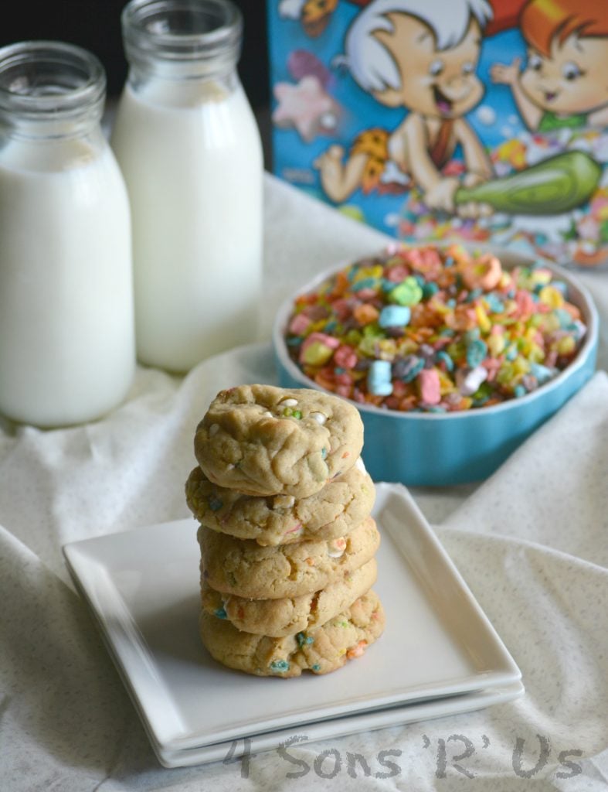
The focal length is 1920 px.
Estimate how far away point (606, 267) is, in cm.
96.8
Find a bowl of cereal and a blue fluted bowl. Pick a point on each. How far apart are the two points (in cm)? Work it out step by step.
Bowl of cereal: pixel (441, 353), depth ~ 80.5 cm
Blue fluted bowl: pixel (453, 431), depth ~ 79.7 cm
Gap across the image ~ 3.3 cm
Depth gap = 80.5 - 79.7 = 0.8 cm
Total distance = sqrt(gap across the image**2 + depth gap**2) = sqrt(3.3**2 + 0.8**2) = 3.4 cm
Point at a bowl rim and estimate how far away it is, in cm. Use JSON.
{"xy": [467, 414], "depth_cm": 79.2}
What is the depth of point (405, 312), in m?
0.818
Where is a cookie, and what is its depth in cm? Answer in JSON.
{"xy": [282, 509], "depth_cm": 64.5}
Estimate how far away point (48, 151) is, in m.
0.787
